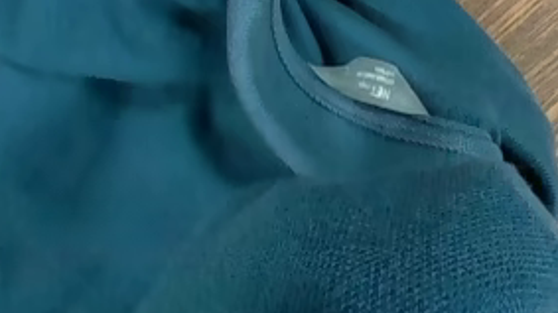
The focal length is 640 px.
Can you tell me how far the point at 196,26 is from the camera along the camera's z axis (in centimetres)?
22.9

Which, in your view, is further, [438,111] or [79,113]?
[79,113]

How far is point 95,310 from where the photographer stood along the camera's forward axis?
0.848ft

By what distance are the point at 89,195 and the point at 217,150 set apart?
0.049m

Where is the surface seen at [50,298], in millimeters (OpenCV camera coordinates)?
(-81, 51, 260)

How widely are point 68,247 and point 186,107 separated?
68 millimetres

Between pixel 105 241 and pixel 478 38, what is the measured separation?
15.7cm

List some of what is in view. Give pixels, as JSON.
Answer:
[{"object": "collar", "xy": [259, 40]}]

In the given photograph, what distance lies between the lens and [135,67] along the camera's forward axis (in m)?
0.230

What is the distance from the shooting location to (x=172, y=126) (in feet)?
0.816

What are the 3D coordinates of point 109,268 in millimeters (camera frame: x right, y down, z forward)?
(-60, 41, 258)

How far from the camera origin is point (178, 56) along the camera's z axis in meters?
0.231

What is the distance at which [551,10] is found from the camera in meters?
0.236

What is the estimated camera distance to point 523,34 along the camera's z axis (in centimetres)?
23.8

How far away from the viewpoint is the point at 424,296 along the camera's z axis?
0.270ft

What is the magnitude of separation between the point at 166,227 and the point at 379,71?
10.1 centimetres
